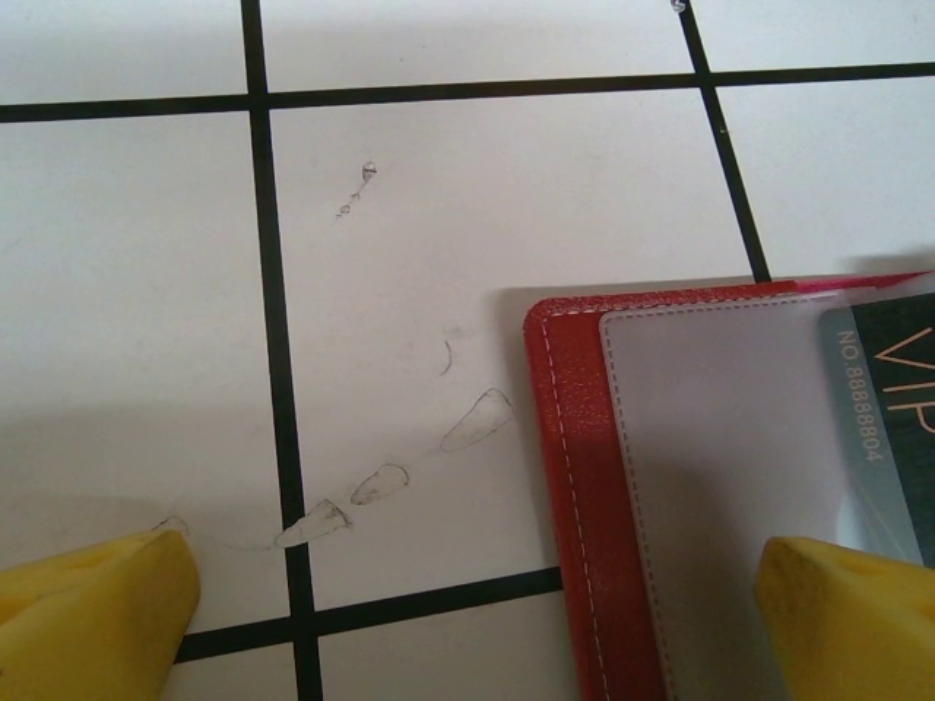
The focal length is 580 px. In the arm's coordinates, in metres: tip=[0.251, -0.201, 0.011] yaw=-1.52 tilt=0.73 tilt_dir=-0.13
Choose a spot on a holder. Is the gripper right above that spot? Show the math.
Holder: pixel (570, 482)
Going straight down, the gripper lands at: (466, 560)
Gap right in the image: about 0.018 m
Gap up in the image: about 0.013 m
Image right, in the arm's axes = (cos(yaw), sin(yaw)) = (cos(-1.52), sin(-1.52)) = (0.051, -0.999)
Image up, in the arm's axes = (-sin(yaw), cos(yaw)) = (0.999, 0.051)
Move = gap right * image right + gap up * image up = 0.018 * (0.051, -0.999) + 0.013 * (0.999, 0.051) = (0.014, -0.017) m
New position = tip + move = (0.251, -0.201) + (0.014, -0.017) = (0.265, -0.218) m
Distance to move = sqrt(0.014^2 + (-0.017)^2) = 0.022 m
Lined up (within 0.02 m)? 0.022 >= 0.02, so no
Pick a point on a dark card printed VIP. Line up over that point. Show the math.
Dark card printed VIP: pixel (894, 387)
Going straight down, the gripper lands at: (466, 560)
Gap right in the image: about 0.078 m
Gap up in the image: about 0.030 m
Image right, in the arm's axes = (cos(yaw), sin(yaw)) = (cos(-1.52), sin(-1.52)) = (0.051, -0.999)
Image up, in the arm's axes = (-sin(yaw), cos(yaw)) = (0.999, 0.051)
Move = gap right * image right + gap up * image up = 0.078 * (0.051, -0.999) + 0.030 * (0.999, 0.051) = (0.034, -0.076) m
New position = tip + move = (0.251, -0.201) + (0.034, -0.076) = (0.285, -0.277) m
Distance to move = sqrt(0.034^2 + (-0.076)^2) = 0.083 m
Lined up before the move (within 0.02 m)? 0.083 >= 0.02, so no
